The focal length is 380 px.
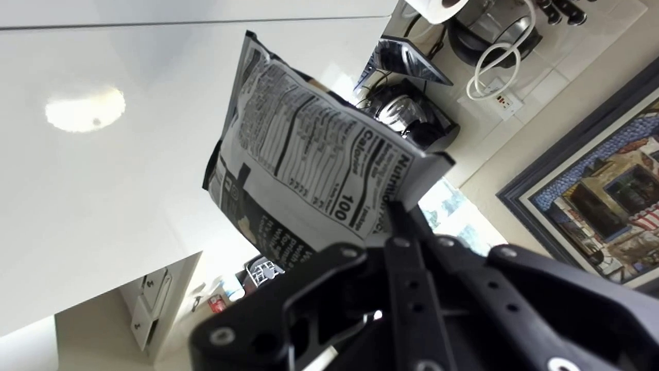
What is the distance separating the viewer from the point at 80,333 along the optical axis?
5.783 ft

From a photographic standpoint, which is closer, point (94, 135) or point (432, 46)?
point (94, 135)

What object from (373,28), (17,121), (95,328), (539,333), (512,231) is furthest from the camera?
(95,328)

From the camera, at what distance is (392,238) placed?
0.129m

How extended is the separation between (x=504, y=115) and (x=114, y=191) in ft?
3.470

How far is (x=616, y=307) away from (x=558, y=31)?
43.00 inches

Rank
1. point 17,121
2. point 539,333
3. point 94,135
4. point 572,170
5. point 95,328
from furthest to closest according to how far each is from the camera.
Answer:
point 95,328 > point 572,170 > point 94,135 > point 17,121 > point 539,333

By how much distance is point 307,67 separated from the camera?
38.3cm

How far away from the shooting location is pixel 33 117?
0.780ft

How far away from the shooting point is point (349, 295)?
0.121m

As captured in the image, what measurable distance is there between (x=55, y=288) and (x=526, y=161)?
3.647 feet

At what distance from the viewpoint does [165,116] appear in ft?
0.998

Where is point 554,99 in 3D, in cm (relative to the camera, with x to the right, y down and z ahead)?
(59.1, -23.2, 100.4)

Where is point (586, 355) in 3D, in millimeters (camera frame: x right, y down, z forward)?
(49, 33, 73)

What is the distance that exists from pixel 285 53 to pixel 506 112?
3.075ft

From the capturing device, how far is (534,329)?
78 millimetres

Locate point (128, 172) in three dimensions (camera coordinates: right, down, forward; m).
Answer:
(-0.177, -0.013, 0.330)

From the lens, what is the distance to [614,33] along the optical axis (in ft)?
2.916

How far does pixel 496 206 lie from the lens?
3.894 feet

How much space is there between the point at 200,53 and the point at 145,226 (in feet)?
0.730

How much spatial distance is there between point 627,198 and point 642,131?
165mm

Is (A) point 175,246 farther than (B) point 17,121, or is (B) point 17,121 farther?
(A) point 175,246

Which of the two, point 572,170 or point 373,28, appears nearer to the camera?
point 373,28
